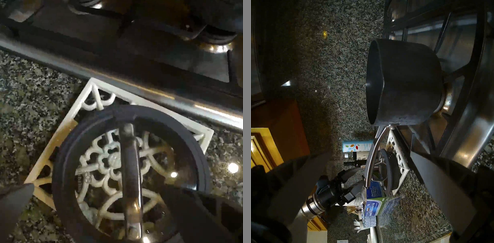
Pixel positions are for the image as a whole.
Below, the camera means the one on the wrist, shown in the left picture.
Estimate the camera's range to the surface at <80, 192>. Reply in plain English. About 22 cm.
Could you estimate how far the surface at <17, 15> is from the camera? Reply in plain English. Maybe 32 cm.
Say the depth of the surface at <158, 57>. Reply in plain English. It's roughly 29 cm from the lens.
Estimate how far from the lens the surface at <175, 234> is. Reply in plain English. 16 cm.
